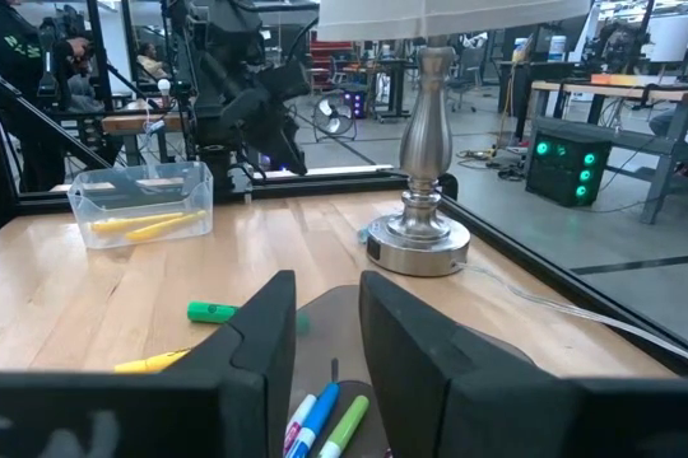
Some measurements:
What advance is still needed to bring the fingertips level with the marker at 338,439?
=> 110 millimetres forward.
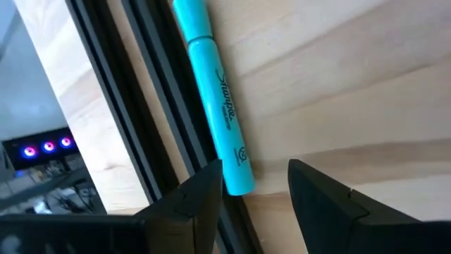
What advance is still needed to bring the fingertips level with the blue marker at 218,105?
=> 30 millimetres forward.
